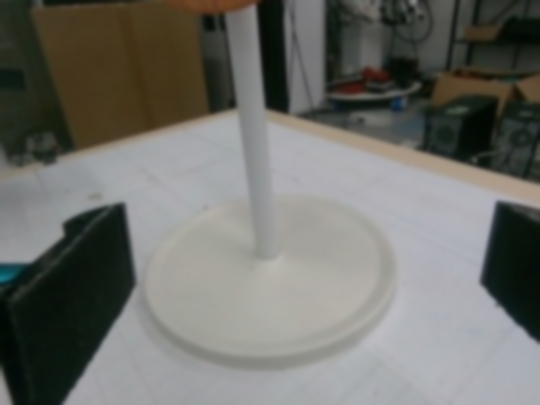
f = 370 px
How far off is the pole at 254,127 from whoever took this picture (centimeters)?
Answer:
25.2cm
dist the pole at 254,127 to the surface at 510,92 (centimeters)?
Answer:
244.0cm
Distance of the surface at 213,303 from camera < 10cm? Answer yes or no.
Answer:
No
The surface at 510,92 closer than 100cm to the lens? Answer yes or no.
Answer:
No
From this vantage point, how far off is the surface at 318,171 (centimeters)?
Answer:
47.5cm
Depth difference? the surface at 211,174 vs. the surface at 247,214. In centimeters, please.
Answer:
12.8cm
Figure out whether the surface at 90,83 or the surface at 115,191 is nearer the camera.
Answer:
The surface at 115,191
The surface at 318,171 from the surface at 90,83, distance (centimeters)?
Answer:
167.8cm
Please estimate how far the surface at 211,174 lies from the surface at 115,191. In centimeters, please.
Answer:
12.6cm
